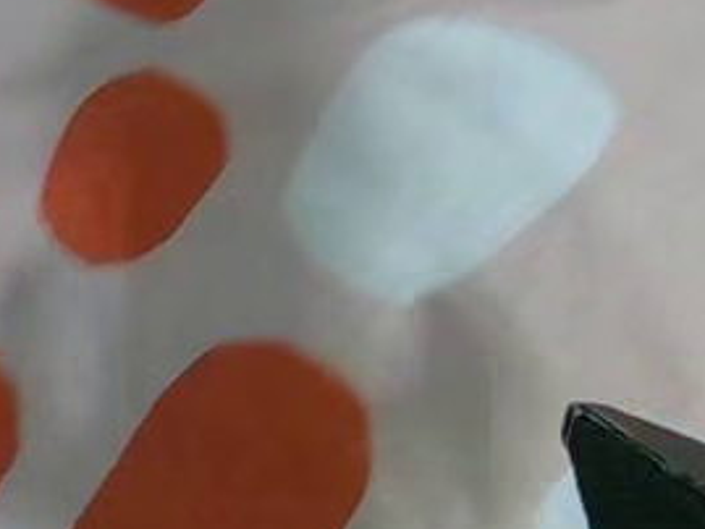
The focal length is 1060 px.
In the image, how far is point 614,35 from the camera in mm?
173

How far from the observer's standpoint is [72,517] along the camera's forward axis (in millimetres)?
187

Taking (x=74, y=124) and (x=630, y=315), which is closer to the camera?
(x=630, y=315)

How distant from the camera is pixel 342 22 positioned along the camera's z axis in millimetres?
192

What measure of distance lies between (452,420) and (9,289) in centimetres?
10.2

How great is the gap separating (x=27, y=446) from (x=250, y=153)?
0.071 metres

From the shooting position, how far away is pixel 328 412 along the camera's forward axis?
0.172 m

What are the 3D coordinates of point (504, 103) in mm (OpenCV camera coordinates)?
(23, -25, 175)

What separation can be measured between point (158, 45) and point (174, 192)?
3.6cm

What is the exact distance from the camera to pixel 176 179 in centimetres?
20.3

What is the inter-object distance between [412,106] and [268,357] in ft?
0.157

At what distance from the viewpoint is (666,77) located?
0.554 ft

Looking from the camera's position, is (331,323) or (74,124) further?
(74,124)

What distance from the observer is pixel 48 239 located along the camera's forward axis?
0.704ft

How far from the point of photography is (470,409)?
0.164m

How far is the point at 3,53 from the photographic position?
0.245 m

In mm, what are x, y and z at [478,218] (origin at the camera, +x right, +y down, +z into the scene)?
(19, -7, 171)

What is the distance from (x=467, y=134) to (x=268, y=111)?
0.039 metres

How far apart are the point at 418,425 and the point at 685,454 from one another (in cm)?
6.8

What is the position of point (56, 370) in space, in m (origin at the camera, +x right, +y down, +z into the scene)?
(-0.058, 0.021, 0.202)

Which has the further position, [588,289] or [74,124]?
[74,124]
